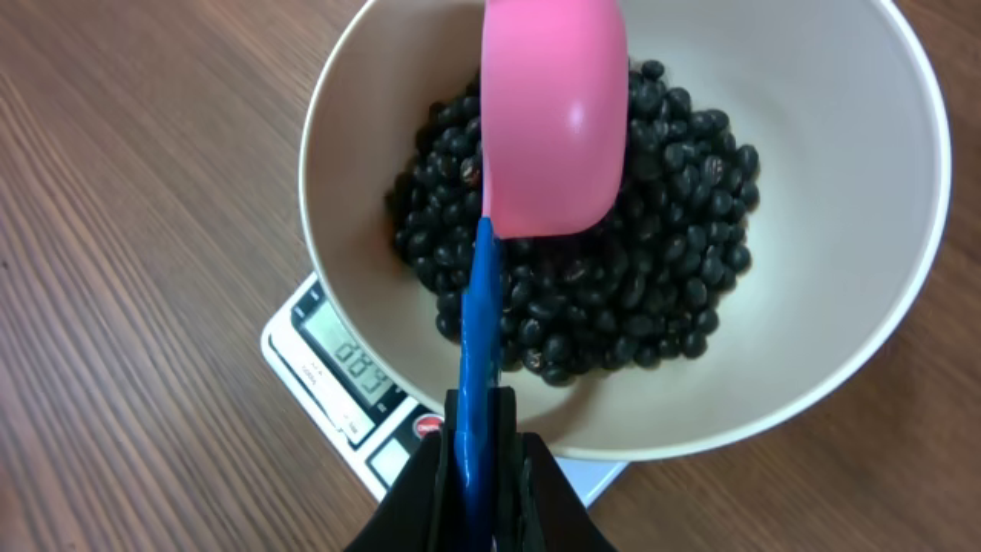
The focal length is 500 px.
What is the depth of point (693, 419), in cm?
12.5
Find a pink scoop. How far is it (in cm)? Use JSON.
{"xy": [554, 55], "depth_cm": 11.4}
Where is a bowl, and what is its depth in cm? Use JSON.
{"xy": [813, 68], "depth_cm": 15.7}
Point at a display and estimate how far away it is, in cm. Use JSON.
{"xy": [325, 330], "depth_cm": 22.2}
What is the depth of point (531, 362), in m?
0.175
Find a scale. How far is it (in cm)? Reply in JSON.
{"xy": [373, 420], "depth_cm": 20.9}
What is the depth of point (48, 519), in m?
0.243
